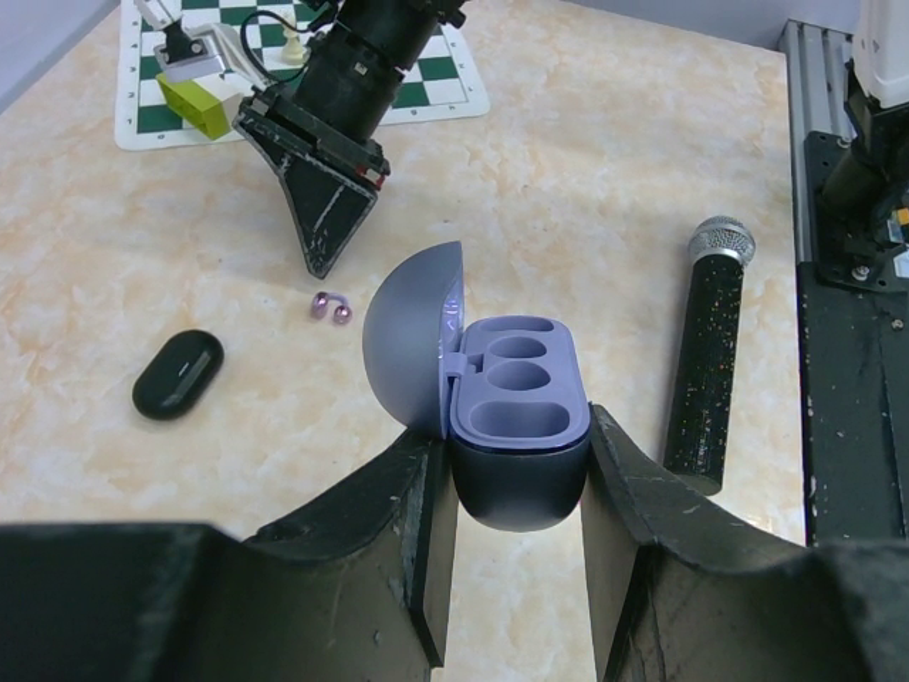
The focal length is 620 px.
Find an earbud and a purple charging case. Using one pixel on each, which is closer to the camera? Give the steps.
Earbud: at (324, 297), depth ≈ 44.9 cm
Purple charging case: at (479, 382), depth ≈ 12.3 cm
Comparison: 12.3 < 44.9
Closer to the camera: purple charging case
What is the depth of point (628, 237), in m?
0.532
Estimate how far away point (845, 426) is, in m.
0.454
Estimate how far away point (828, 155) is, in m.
0.610
